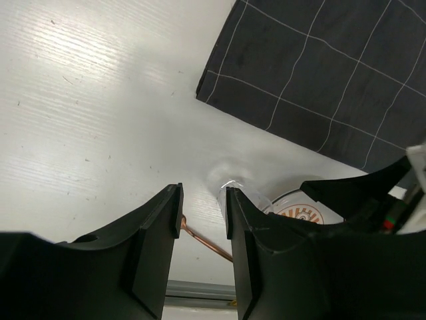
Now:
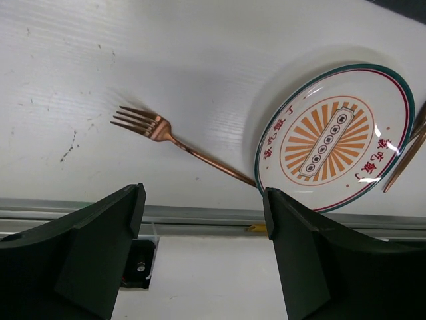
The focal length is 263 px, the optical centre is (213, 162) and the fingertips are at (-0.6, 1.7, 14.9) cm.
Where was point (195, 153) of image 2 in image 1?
[197, 237]
